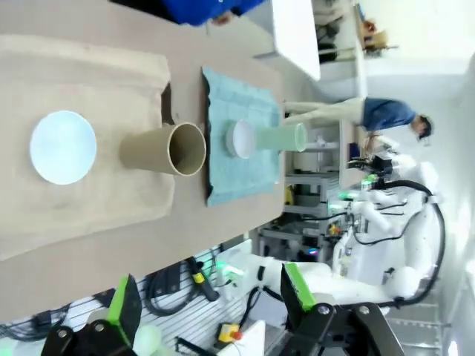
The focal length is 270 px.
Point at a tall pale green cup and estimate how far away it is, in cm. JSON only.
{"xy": [289, 137], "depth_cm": 78.6}
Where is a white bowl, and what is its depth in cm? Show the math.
Location: (240, 136)
Opposite edges: (241, 120), (241, 157)
Size in pixels = 157 - 120 = 37 px
Real size: about 10.5 cm
Depth = focal length * real size / size in pixels = 270 * 10.5 / 37 = 76.6 cm
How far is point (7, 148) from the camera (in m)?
0.313
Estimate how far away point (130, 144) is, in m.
0.469
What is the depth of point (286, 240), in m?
3.233
